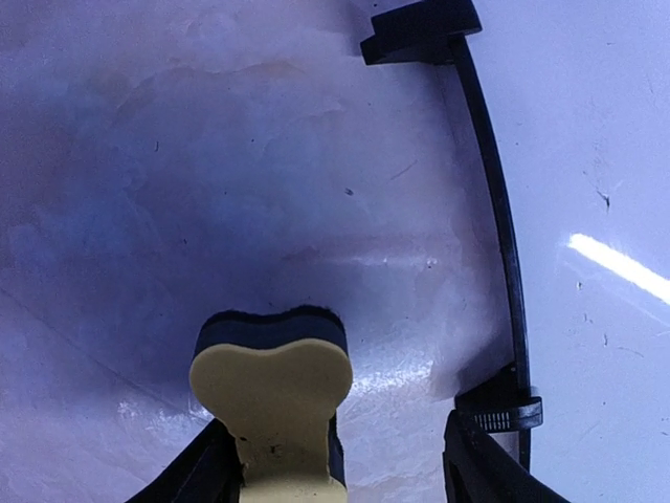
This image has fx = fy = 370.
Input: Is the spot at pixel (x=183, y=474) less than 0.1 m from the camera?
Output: Yep.
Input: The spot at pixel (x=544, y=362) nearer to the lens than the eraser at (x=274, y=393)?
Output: Nope.
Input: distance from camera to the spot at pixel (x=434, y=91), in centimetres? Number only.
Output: 13.2
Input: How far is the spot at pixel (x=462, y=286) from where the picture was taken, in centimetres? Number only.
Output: 14.6
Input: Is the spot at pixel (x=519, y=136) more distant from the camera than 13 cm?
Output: Nope.
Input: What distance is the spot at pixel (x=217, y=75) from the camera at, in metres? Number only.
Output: 0.107
